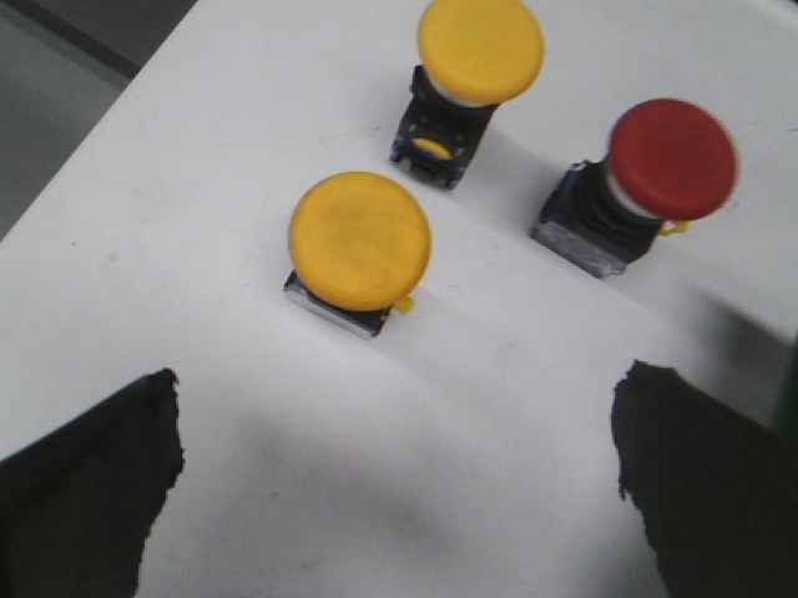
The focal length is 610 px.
How wide does the hand have to open to take the yellow button at (362, 237)?
Probably around 3.7 centimetres.
Can you estimate how wide the dark red-capped push button at (671, 158) actually is?
About 3.8 centimetres, judging by the image.
How much distance separates the camera from the dark red-capped push button at (671, 158)?
Close to 17.8 centimetres.
